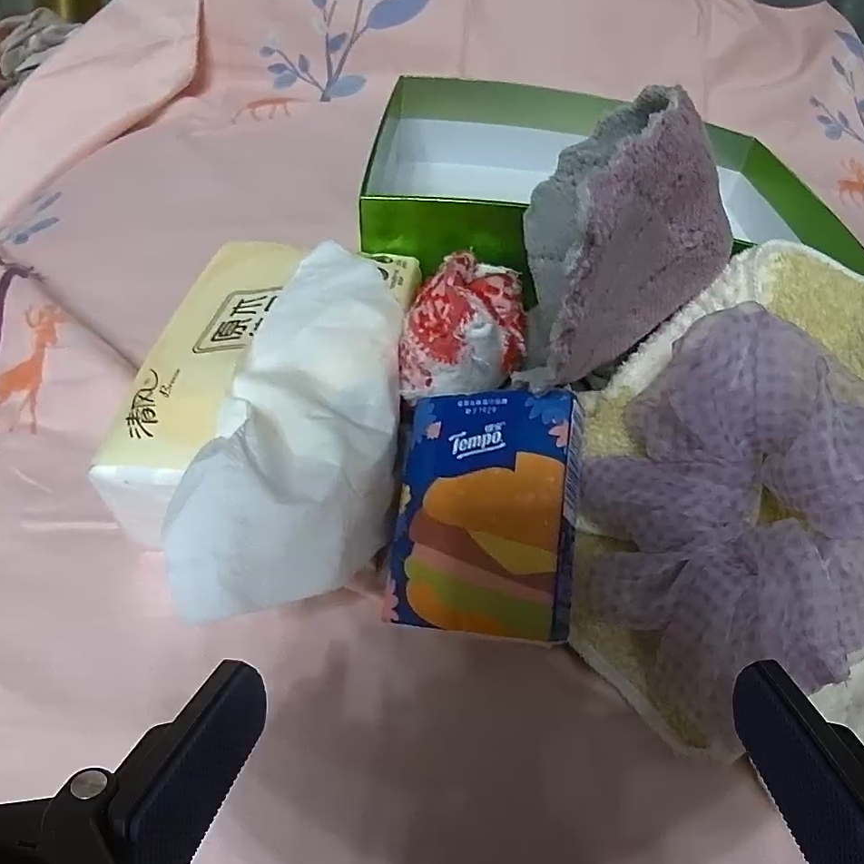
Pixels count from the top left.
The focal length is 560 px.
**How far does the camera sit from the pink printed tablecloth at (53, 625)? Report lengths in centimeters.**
14.4 cm.

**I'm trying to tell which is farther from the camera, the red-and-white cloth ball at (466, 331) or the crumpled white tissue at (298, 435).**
The red-and-white cloth ball is further away.

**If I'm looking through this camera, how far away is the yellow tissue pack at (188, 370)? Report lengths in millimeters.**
Roughly 147 mm from the viewpoint.

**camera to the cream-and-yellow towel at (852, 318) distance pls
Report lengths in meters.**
Its depth is about 0.157 m.

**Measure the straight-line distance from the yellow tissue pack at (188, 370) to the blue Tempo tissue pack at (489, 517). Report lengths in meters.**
Straight line: 0.101 m.

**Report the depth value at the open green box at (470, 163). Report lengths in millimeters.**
Close to 348 mm.

